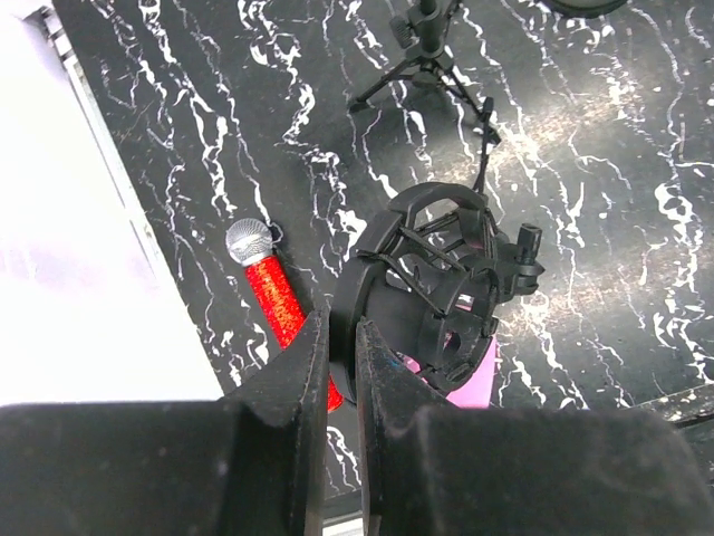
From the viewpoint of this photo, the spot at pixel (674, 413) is 442 millimeters away.
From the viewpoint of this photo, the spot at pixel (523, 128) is 442 millimeters away.
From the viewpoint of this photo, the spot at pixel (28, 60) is 539 millimeters away.
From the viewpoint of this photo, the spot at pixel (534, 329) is 461 millimeters away.
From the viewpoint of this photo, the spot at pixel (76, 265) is 482 millimeters away.
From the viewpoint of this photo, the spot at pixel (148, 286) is 570 millimeters away.
